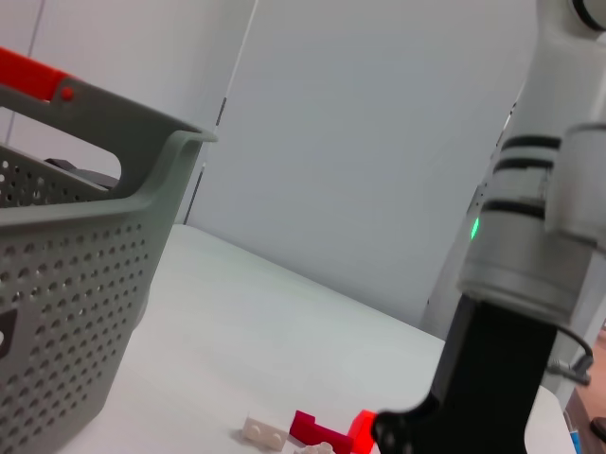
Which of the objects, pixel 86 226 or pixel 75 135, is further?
pixel 75 135

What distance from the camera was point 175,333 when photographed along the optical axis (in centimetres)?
52.9

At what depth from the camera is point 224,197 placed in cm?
89.2

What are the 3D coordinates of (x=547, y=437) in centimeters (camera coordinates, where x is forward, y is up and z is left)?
(60.9, -21.6, -26.2)

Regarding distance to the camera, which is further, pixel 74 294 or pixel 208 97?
pixel 208 97

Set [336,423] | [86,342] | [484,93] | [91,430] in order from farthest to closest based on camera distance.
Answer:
1. [484,93]
2. [336,423]
3. [91,430]
4. [86,342]

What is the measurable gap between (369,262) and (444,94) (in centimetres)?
26.3

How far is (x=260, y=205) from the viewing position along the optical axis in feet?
2.90

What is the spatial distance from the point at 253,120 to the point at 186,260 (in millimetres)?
250

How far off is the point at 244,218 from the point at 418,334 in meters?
0.31

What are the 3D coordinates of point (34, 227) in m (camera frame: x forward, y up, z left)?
(0.214, 0.001, 0.096)

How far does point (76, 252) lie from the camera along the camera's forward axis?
0.816ft

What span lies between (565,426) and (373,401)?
26.7cm

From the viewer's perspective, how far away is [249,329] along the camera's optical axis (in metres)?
0.60

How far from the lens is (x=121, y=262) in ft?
0.96

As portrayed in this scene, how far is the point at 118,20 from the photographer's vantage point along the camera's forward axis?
60.8cm

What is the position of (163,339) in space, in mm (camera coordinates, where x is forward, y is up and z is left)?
(510, -95, 117)

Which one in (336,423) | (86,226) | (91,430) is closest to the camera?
(86,226)

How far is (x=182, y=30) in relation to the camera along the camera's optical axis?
0.72m

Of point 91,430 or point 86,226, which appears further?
point 91,430

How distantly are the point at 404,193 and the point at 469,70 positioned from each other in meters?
0.19

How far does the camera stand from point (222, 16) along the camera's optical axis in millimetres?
788

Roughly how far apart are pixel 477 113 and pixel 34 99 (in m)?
0.60
